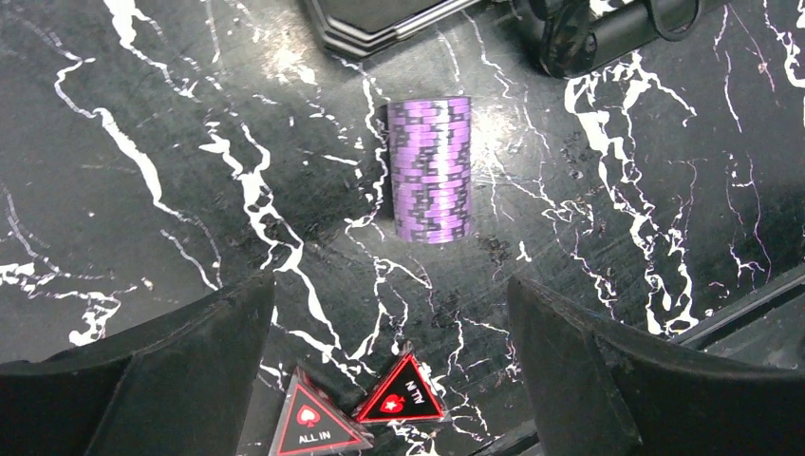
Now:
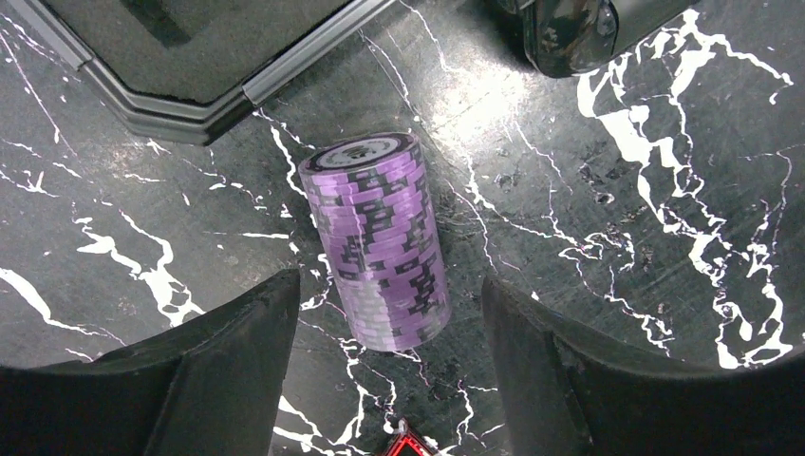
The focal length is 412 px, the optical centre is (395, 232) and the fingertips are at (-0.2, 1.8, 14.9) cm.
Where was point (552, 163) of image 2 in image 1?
[544, 142]
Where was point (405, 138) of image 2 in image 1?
[459, 96]
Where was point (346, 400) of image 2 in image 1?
[368, 316]
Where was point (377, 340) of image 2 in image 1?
[422, 234]
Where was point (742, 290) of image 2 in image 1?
[665, 265]
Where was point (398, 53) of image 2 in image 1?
[456, 46]
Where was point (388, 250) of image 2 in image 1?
[445, 160]
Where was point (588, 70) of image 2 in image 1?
[574, 76]
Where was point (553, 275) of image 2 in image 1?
[536, 229]
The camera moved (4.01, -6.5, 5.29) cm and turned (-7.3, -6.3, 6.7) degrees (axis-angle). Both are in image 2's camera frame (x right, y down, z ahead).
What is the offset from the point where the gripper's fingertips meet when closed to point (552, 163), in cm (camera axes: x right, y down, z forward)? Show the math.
Same point in image 1: (544, 142)
Lens distortion: small
Without the rotation = (544, 142) rotated by (7.3, 6.3, -6.7) degrees = (589, 58)
Shift in y = 58 - 163 = -105 px
Pixels from centre = 58 - 232 = -174 px
Depth = (focal length * move down - pixels from centre * move ahead) / shift = (412 * (-6.5) - (-174) * 5.29) / (-105) = (-2678 - (-920.46)) / (-105) = -1757.54 / (-105) = 16.7 cm
Right of the camera = (x - centre x) * depth / focal length = (552 - 395) * 16.7 / 412 = 6.4 cm
Down from the camera = (y - centre y) * depth / focal length = (163 - 232) * 16.7 / 412 = -2.8 cm
Offset = (right, down, depth) - fingertips = (6.4, -2.8, 16.7) - (-0.2, 1.8, 14.9) = (6.6, -4.6, 1.8) cm
If I closed now, would that point be between the fingertips? no
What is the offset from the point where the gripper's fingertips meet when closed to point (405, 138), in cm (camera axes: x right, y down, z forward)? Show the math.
Same point in image 1: (459, 96)
Lens distortion: small
Without the rotation = (459, 96) rotated by (7.3, 6.3, -6.7) degrees = (490, 21)
Shift in y = 21 - 138 = -117 px
Pixels from centre = 21 - 232 = -211 px
Depth = (focal length * move down - pixels from centre * move ahead) / shift = (412 * (-6.5) - (-211) * 5.29) / (-117) = (-2678 - (-1116.19)) / (-117) = -1561.81 / (-117) = 13.3 cm
Right of the camera = (x - centre x) * depth / focal length = (405 - 395) * 13.3 / 412 = 0.3 cm
Down from the camera = (y - centre y) * depth / focal length = (138 - 232) * 13.3 / 412 = -3.0 cm
Offset = (right, down, depth) - fingertips = (0.3, -3.0, 13.3) - (-0.2, 1.8, 14.9) = (0.5, -4.8, -1.6) cm
If I closed now, would that point be between the fingertips? no
